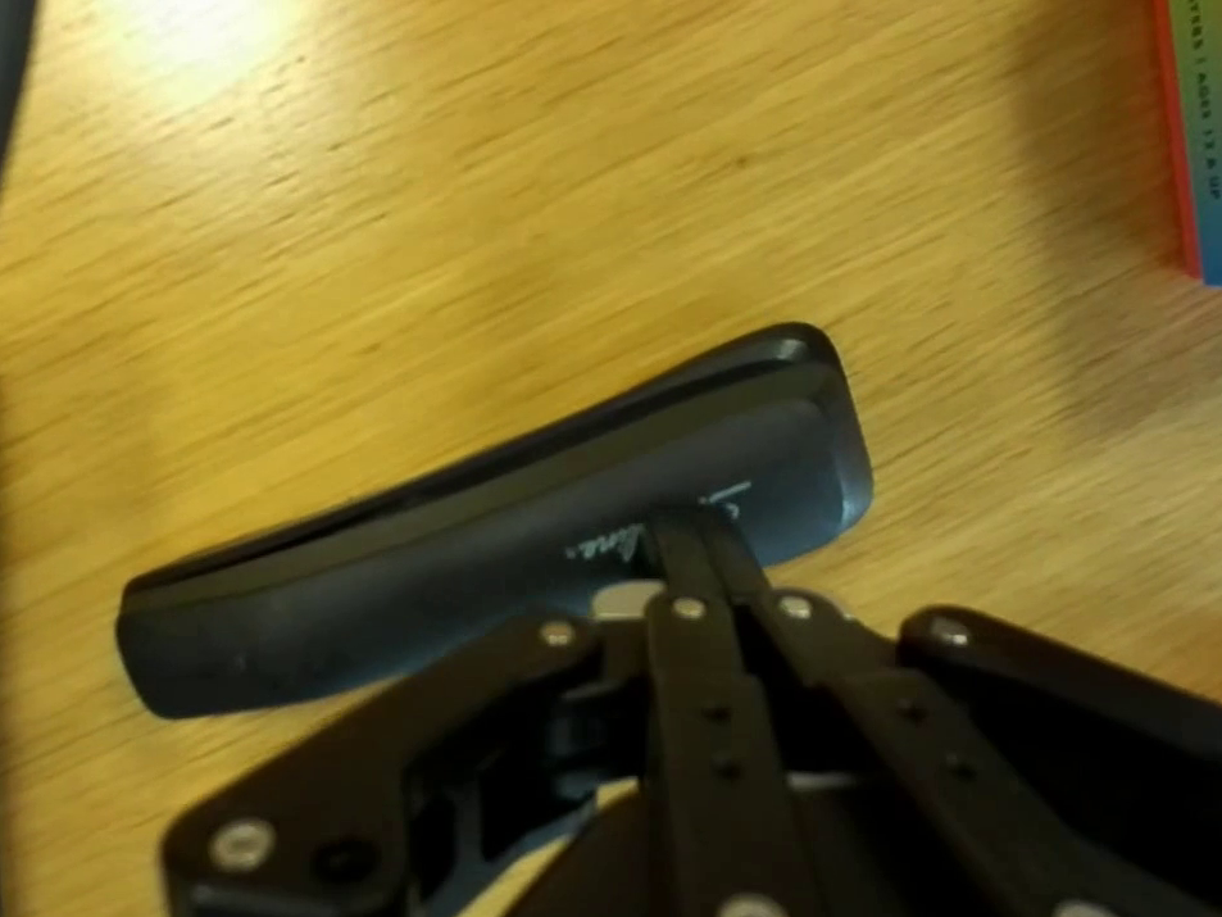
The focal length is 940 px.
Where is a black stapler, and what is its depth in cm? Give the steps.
Position in the image: (455, 563)
Edge pixels: (140, 697), (855, 413)
Size in pixels = √((855 − 140)² + (697 − 413)²) = 769 px
Real size ≈ 15.4 cm
Distance from the camera = focal length × real size ÷ size in pixels = 940 × 15.4 ÷ 769 = 18.8 cm
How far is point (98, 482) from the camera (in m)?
0.219
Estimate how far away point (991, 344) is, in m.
0.222
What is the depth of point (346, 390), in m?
0.217
